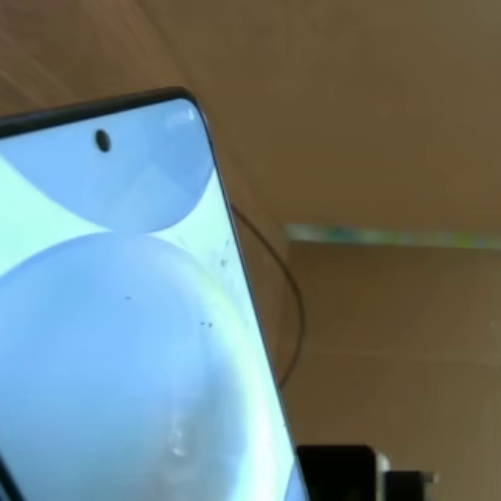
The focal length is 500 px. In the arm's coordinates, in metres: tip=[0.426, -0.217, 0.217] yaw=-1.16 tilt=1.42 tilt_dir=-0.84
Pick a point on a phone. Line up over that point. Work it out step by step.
Phone: pixel (36, 285)
Where the gripper would land: (216, 447)
Error right in the image ~ -0.034 m
Error up in the image ~ 0.037 m
Image right, in the arm's axes = (cos(yaw), sin(yaw)) = (cos(-1.16), sin(-1.16)) = (0.399, -0.917)
Image up, in the arm's axes = (-sin(yaw), cos(yaw)) = (0.917, 0.399)
Move = error right * image right + error up * image up = -0.034 * (0.399, -0.917) + 0.037 * (0.917, 0.399) = (0.020, 0.046) m
Target = tip + move = (0.426, -0.217) + (0.020, 0.046) = (0.446, -0.171) m
Length of the move = sqrt(0.020**2 + 0.046**2) = 0.050 m
Lined up to begin with (within 0.02 m)? 0.050 >= 0.02, so no
